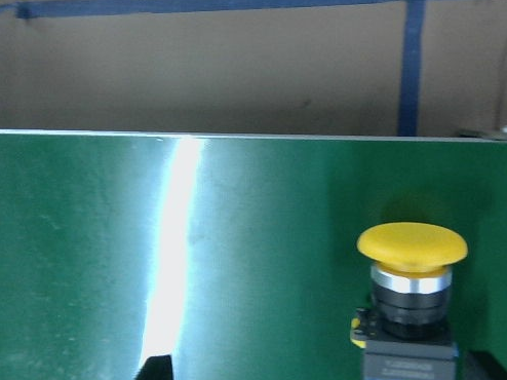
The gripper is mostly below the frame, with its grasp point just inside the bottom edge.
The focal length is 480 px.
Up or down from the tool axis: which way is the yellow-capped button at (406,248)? up
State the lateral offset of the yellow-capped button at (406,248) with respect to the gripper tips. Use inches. right 1.4 in
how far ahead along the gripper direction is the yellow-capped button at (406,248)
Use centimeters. 2.1 cm
